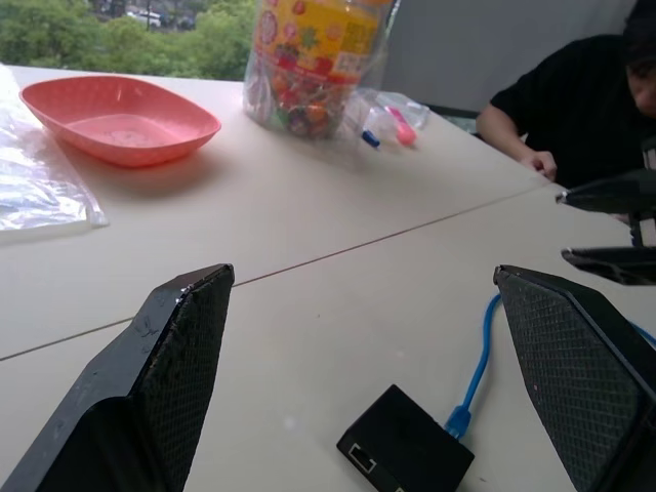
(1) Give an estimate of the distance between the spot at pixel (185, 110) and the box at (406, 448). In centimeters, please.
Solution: 39.8 centimetres
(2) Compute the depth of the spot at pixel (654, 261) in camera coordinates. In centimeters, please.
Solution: 19.6 centimetres
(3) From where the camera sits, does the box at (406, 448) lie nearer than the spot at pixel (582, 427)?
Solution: no
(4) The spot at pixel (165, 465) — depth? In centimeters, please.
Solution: 6.4 centimetres
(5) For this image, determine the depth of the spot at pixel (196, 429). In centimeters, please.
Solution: 7.6 centimetres
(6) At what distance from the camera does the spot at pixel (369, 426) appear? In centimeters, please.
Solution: 20.5 centimetres
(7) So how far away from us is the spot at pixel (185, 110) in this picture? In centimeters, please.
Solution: 44.1 centimetres
